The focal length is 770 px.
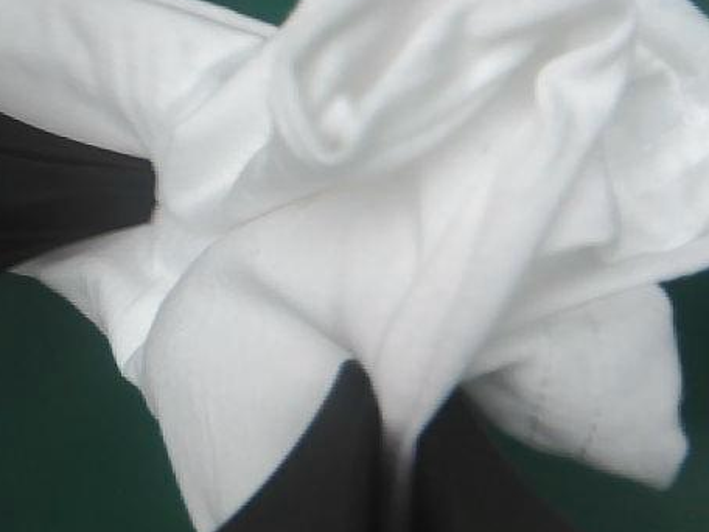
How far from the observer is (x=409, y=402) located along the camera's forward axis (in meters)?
0.104

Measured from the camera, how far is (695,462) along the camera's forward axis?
0.573 ft

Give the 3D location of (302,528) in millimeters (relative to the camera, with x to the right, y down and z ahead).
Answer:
(-5, 25, 76)

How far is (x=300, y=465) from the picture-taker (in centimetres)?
8.8

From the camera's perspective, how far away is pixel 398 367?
0.114 m

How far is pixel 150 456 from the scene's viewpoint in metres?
0.286

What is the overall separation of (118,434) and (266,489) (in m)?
0.230

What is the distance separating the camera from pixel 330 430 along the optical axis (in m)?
0.096

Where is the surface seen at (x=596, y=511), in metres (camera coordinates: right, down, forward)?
(0.059, 0.059, 0.190)

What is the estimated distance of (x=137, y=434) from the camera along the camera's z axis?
11.42 inches

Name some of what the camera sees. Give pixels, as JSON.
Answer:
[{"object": "cloth", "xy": [481, 156]}]

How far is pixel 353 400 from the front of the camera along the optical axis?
4.08 inches
